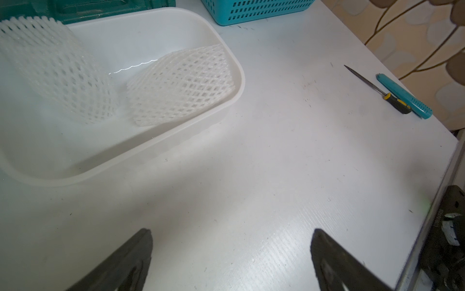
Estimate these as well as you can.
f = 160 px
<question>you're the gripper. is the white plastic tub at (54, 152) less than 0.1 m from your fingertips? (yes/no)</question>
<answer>No</answer>
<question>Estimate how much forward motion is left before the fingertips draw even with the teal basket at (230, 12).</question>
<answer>0.313 m</answer>
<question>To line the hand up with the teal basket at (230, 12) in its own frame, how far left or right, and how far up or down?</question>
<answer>0.003 m to the left; 0.156 m up</answer>
